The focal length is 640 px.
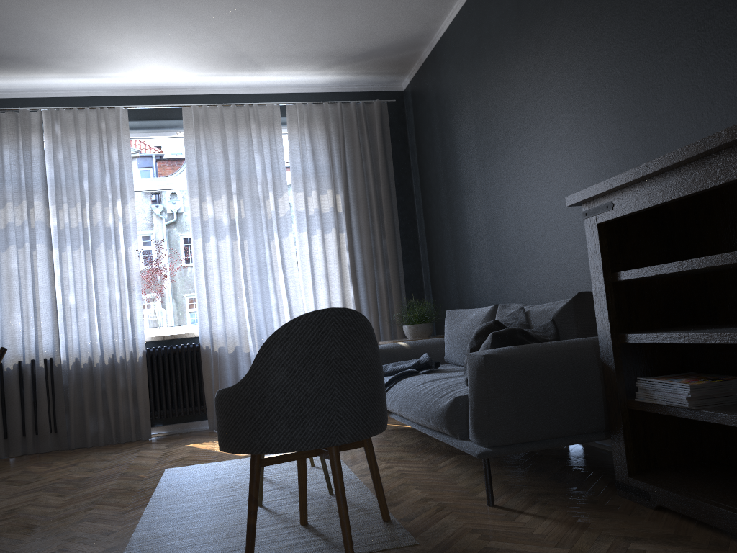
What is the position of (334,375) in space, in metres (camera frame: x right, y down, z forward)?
(-0.11, 0.29, 2.11)

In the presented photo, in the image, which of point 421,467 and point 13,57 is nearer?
point 421,467

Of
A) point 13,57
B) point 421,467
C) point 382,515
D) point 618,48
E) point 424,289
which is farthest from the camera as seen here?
point 424,289

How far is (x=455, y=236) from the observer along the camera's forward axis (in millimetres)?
5082

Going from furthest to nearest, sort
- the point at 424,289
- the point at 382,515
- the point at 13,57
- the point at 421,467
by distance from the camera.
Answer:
the point at 424,289 > the point at 13,57 > the point at 421,467 > the point at 382,515

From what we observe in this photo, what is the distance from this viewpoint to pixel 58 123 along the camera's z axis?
527 centimetres

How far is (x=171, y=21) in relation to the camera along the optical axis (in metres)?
4.47

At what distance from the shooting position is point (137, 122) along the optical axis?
5592 millimetres

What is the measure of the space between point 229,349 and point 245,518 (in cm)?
285

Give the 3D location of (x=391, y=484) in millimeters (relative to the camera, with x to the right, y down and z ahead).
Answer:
(105, 915, 2947)

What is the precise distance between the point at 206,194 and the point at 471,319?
272 cm

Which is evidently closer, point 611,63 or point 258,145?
point 611,63

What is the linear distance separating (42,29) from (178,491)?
3308 millimetres

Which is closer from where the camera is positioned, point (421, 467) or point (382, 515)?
point (382, 515)

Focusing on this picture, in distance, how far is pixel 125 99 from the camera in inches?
219

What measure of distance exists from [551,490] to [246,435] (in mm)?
1288

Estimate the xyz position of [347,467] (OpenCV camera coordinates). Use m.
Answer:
(-0.11, 0.96, 3.39)

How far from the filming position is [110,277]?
17.1 ft

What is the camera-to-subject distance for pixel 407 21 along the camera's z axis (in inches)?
190

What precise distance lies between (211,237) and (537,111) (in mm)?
2991

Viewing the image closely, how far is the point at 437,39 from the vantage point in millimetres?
5101

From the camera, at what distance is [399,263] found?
228 inches

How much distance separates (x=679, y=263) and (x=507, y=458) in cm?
156
